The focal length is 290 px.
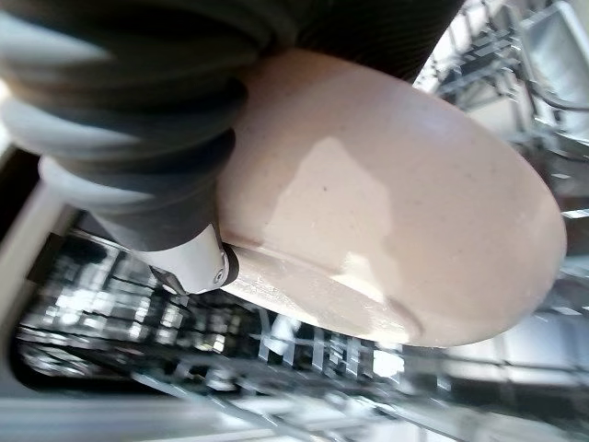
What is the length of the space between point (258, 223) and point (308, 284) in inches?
2.49

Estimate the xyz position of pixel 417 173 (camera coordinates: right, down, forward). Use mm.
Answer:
(37, -16, 78)

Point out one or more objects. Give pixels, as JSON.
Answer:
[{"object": "plate", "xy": [386, 202]}]

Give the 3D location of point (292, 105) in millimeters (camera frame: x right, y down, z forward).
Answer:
(3, -33, 74)

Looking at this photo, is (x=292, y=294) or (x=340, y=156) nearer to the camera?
(x=340, y=156)

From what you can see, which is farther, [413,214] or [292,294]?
[292,294]

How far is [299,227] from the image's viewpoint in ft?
0.283

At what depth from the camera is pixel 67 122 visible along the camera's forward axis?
0.049m

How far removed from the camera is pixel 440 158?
77mm

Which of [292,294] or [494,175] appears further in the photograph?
[292,294]

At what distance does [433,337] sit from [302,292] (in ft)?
0.217

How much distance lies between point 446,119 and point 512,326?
7.9 centimetres

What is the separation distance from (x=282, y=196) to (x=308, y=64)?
0.033m

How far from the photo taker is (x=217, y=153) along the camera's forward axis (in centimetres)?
6.6

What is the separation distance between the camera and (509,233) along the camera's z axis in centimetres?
8.5

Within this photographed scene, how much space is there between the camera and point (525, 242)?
87 millimetres

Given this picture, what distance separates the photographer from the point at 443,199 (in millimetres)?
80

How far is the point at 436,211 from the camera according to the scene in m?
0.081
